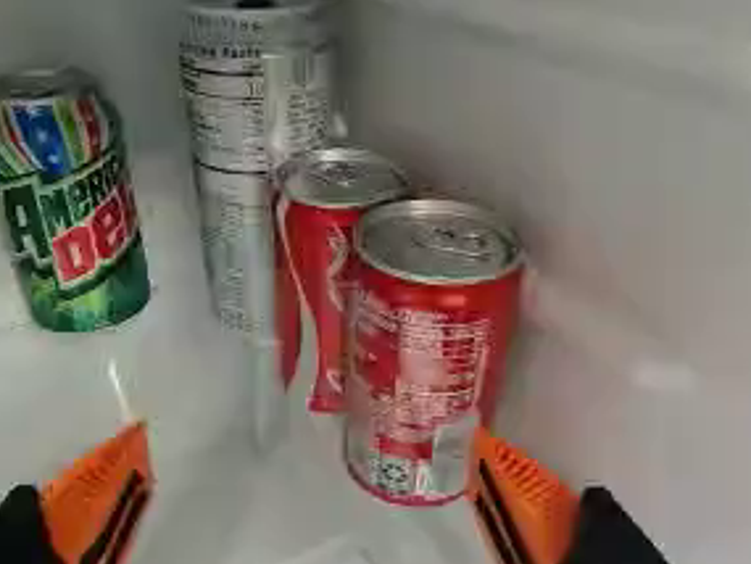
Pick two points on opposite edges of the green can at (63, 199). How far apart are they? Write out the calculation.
Actual span ≈ 6.1 cm
Opposite edges: (2, 212), (133, 185)
Span in pixels = sqrt((133 - 2)^2 + (212 - 185)^2) = 134 px
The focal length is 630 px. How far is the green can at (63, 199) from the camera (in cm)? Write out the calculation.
Distance from the camera = focal length * actual span / span in pixels = 630 * 6.1 / 134 = 28.7 cm
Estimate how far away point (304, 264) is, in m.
0.240
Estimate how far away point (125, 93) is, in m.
0.323
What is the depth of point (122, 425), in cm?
41.2
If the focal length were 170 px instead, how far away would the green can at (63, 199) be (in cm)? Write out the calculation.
Distance from the camera = focal length * actual span / span in pixels = 170 * 6.1 / 134 = 7.7 cm
